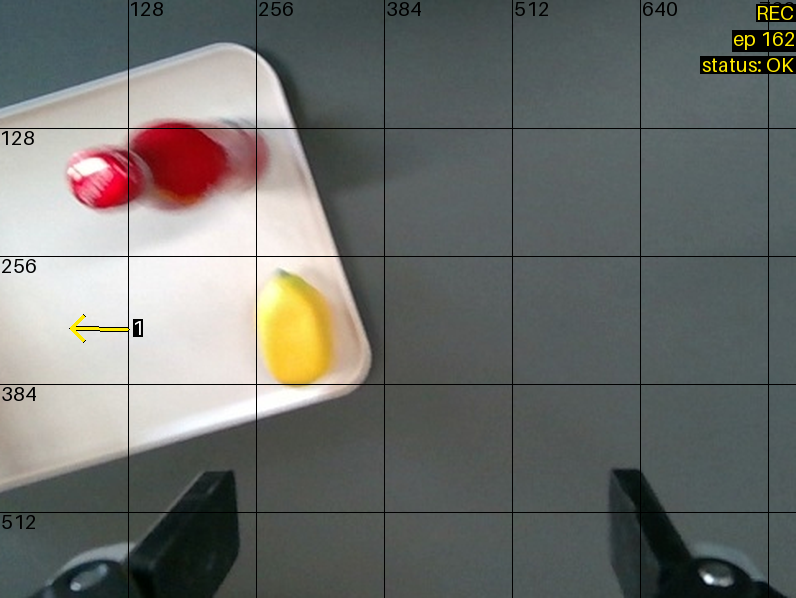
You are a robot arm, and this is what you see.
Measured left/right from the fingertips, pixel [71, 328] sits 280 millimeters left.
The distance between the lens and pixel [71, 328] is 471 millimeters.
